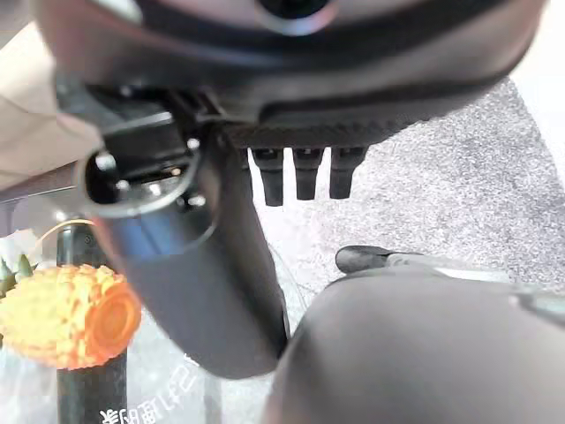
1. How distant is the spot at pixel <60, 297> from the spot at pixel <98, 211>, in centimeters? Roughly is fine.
30 cm
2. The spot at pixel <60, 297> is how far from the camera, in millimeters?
266 mm
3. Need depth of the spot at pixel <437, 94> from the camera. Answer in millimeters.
53 mm
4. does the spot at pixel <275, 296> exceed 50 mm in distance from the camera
Yes
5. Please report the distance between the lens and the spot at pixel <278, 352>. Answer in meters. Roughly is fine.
0.09 m
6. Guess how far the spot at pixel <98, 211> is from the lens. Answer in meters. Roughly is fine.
0.05 m
